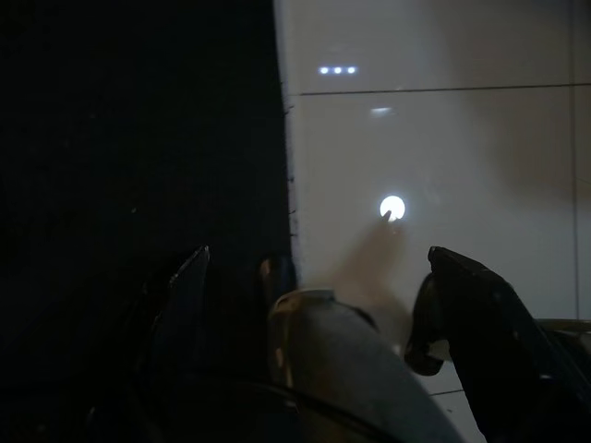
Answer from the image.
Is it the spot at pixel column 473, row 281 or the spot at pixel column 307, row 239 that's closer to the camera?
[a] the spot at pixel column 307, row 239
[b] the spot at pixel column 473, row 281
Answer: b
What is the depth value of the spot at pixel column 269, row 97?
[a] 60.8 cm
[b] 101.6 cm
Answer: a
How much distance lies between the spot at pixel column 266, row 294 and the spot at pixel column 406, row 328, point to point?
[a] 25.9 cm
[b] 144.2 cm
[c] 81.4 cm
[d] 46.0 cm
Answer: a
